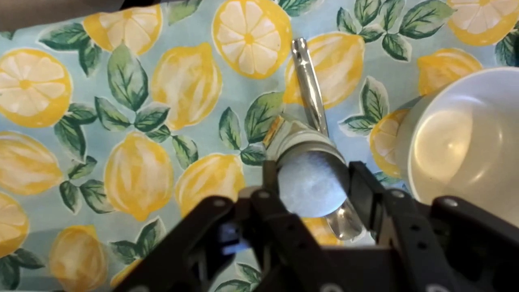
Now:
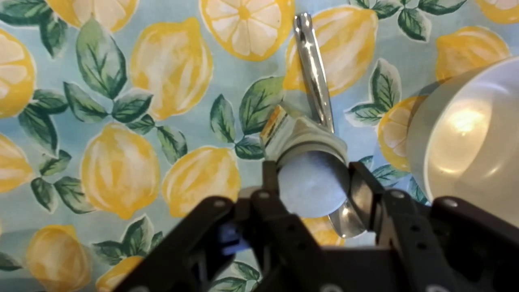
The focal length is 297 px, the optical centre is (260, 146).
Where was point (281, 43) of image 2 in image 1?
[281, 63]
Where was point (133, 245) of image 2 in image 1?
[146, 246]
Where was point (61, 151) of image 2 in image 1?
[88, 156]
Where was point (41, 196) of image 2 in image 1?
[67, 198]
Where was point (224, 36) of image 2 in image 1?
[231, 57]
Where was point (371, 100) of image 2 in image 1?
[362, 113]
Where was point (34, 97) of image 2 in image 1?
[69, 110]
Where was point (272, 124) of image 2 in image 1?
[273, 131]
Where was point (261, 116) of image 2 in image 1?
[264, 127]
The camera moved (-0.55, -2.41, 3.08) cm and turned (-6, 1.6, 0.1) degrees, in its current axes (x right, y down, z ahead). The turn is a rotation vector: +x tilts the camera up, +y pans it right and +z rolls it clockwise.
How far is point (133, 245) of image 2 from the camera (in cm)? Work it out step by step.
Same point in image 1: (146, 246)
Lens distortion: small
Corrected for the turn = (146, 246) rotated by (6, -1.6, -0.1) degrees = (140, 214)
Shift in y = 214 - 245 = -31 px
Pixels from centre = 214 - 146 = 68 px
Depth = (focal length × move down - pixels from centre × move ahead) / shift = (297 × (-2.41) - 68 × 3.08) / (-31) = (-715.77 - 209.44) / (-31) = -925.21 / (-31) = 29.8 cm
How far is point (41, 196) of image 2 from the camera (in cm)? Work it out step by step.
Same point in image 1: (67, 198)
Lens distortion: small
Corrected for the turn = (67, 198) rotated by (6, -1.6, -0.1) degrees = (58, 167)
Shift in y = 167 - 196 = -29 px
Pixels from centre = 167 - 146 = 21 px
Depth = (focal length × move down - pixels from centre × move ahead) / shift = (297 × (-2.41) - 21 × 3.08) / (-29) = (-715.77 - 64.68) / (-29) = -780.45 / (-29) = 26.9 cm
